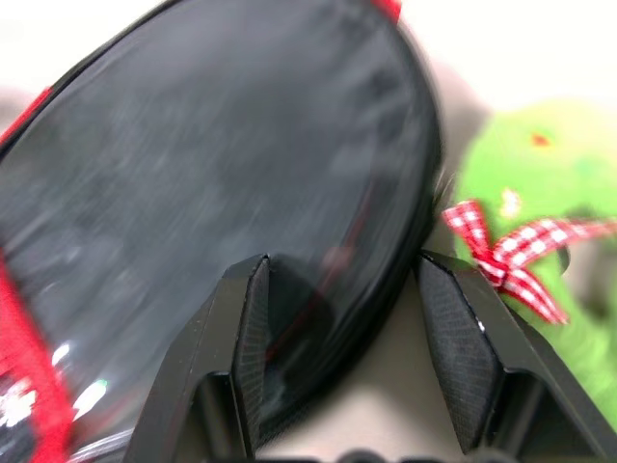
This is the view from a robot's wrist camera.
Q: Please report the distance between the lens and the point at column 95, row 399.
A: 9.6cm.
Q: Please report the distance between the lens and the point at column 277, row 300.
A: 9.5cm.
Q: Please report the distance between the lens and the small green toy at column 539, row 183.
A: 8.5cm.
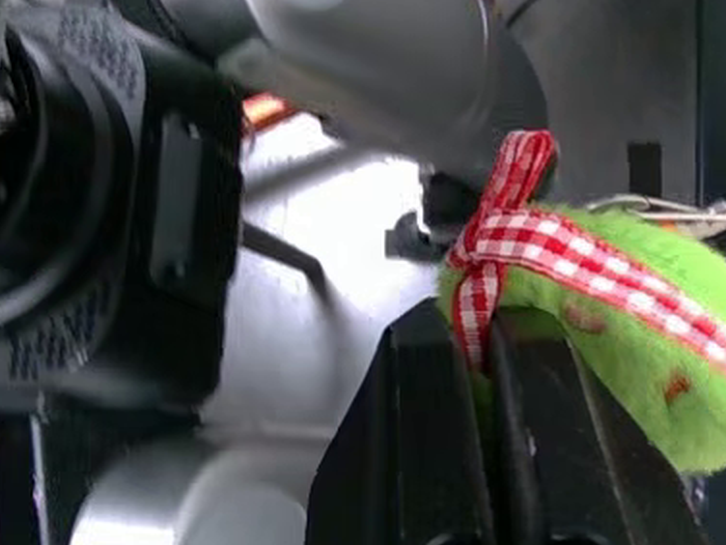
Q: Please report the distance between the lens and the point at column 599, row 344.
A: 9.2cm.
Q: Please report the distance between the lens and the green zipper charm at column 630, row 343.
A: 9.1cm.
Q: Please report the distance between the lens and the point at column 614, row 457.
A: 6.8cm.
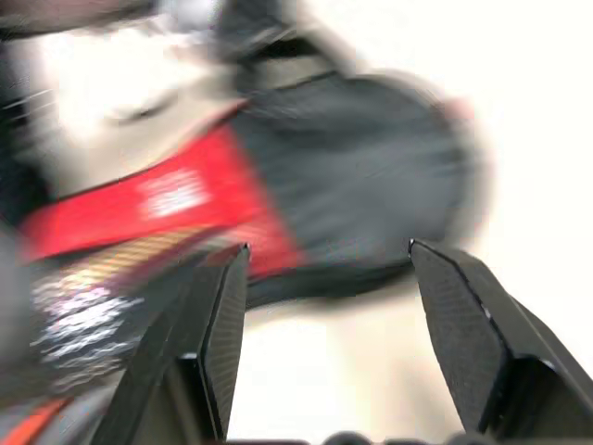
Q: Please report the distance between the lens and the point at column 557, row 353.
A: 6.1cm.
Q: Please report the distance between the lens and the point at column 482, row 356.
A: 6.7cm.
Q: Please report the distance between the lens and the point at column 536, row 360.
A: 5.9cm.
